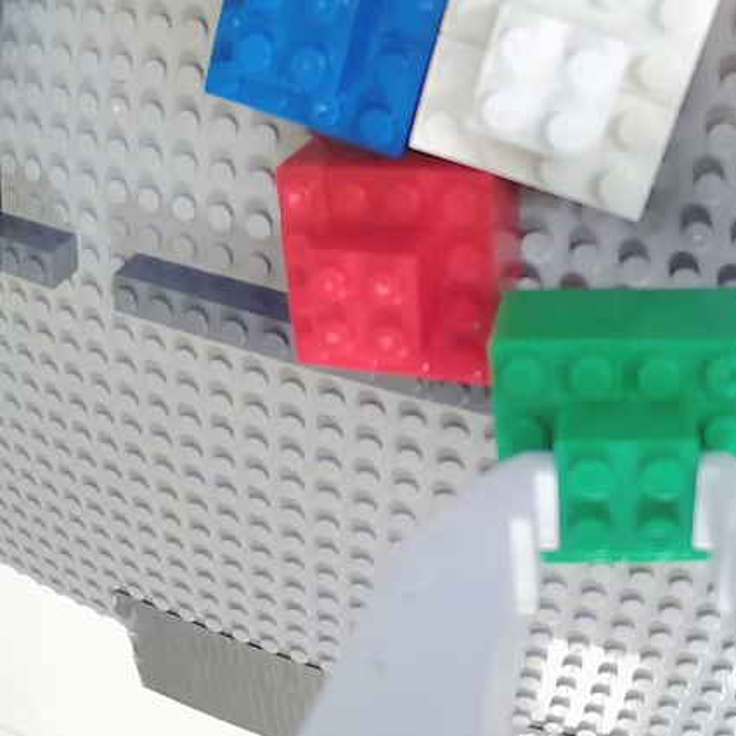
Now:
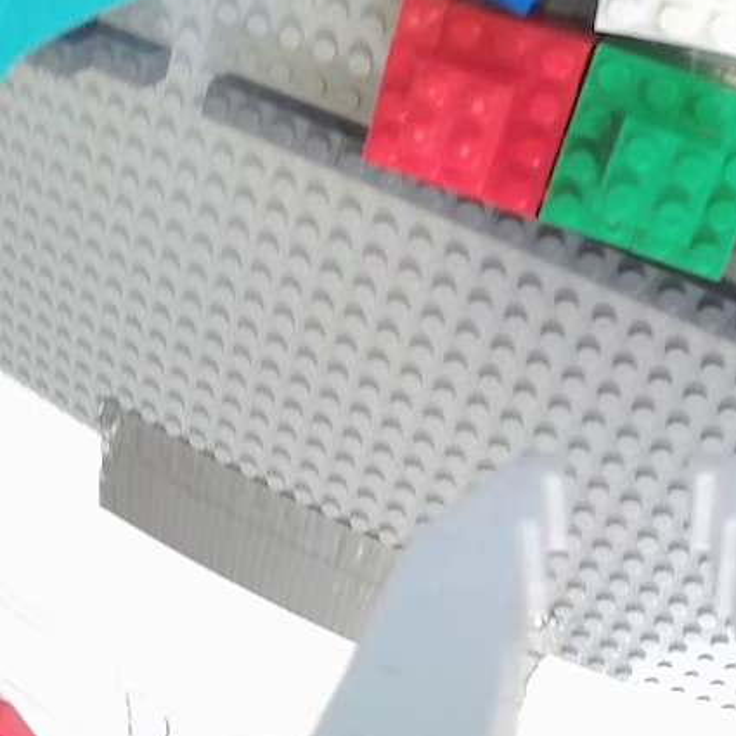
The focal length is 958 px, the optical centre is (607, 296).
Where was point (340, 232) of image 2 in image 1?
[289, 410]
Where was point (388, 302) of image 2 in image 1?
[356, 473]
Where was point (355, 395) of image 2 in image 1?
[351, 568]
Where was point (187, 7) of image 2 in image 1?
[79, 189]
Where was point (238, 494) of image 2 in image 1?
[267, 668]
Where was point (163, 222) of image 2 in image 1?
[117, 416]
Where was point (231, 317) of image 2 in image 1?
[208, 504]
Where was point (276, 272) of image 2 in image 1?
[238, 456]
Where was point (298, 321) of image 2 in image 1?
[273, 501]
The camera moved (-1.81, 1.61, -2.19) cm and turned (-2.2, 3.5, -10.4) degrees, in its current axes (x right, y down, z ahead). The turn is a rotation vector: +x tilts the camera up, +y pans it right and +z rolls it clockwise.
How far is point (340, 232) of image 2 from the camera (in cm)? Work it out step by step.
Match in image 1: (289, 410)
Lens distortion: too large to triangulate
Depth by eye ≈ 19.0 cm
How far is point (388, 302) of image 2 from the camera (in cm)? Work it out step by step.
Match in image 1: (356, 473)
Lens distortion: too large to triangulate
Depth by eye ≈ 19.4 cm
